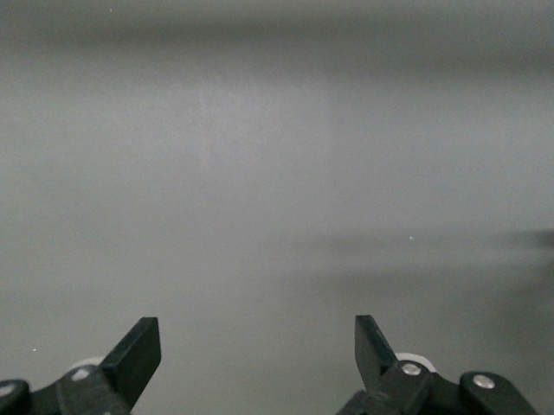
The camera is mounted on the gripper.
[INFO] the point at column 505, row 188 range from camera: 22.2 in.
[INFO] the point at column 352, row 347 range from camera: 24.0 in.
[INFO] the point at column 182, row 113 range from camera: 22.0 in.
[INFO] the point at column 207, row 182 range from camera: 22.6 in.
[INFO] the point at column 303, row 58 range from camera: 21.3 in.
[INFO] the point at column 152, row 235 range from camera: 23.3 in.
